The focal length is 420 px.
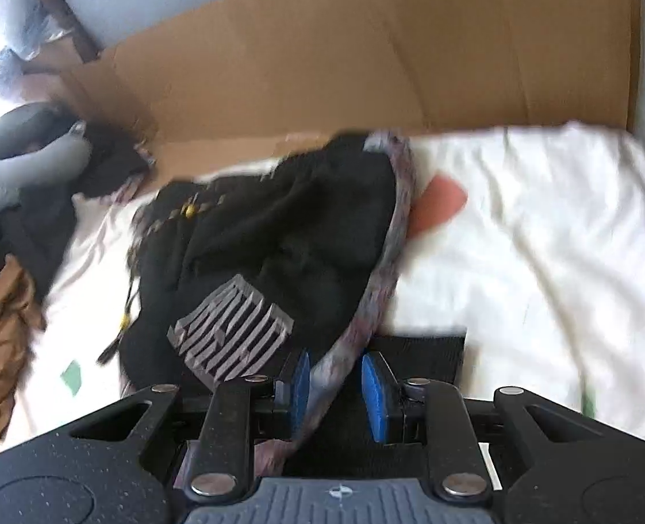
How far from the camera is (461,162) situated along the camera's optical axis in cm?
40.6

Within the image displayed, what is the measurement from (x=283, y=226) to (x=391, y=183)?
10.4 centimetres

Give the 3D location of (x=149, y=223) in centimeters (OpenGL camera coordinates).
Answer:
(-21.3, 4.7, -49.7)

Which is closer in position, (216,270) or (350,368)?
(350,368)

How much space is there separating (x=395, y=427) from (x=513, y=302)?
0.825ft

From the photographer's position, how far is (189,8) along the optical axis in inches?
19.77

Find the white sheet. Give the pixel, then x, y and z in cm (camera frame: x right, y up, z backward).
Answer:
(537, 237), at (18.0, 2.0, -32.9)

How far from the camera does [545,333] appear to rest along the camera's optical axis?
280 millimetres

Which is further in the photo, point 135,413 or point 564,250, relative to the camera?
point 564,250

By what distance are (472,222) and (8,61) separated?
2.762ft

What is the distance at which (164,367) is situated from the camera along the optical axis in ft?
1.044

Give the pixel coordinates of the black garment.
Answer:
[283, 232]

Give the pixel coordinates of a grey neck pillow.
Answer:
(20, 154)

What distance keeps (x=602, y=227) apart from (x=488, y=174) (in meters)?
0.123

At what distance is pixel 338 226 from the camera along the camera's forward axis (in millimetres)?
375

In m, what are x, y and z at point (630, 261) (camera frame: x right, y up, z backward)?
(0.240, 0.000, -0.272)

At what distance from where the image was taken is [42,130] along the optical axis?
2.349ft

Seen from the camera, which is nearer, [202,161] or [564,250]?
[564,250]

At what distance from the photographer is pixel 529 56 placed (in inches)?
12.77

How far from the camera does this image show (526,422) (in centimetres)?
7.3
